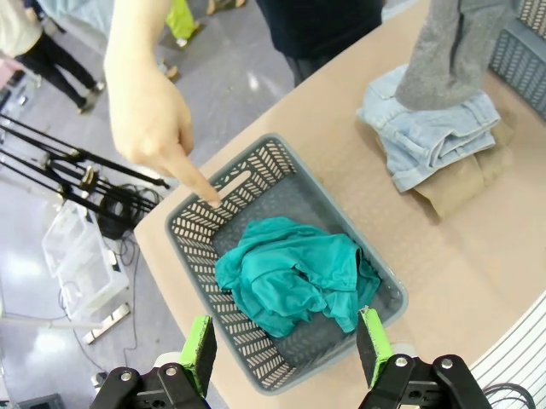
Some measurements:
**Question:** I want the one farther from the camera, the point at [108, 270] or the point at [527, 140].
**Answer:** point at [108, 270]

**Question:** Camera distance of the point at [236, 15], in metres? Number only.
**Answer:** 2.00

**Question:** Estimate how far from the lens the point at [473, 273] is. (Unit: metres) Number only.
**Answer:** 0.40

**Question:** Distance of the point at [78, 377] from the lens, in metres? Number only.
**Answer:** 1.66

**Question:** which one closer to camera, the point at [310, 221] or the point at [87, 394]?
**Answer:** point at [310, 221]

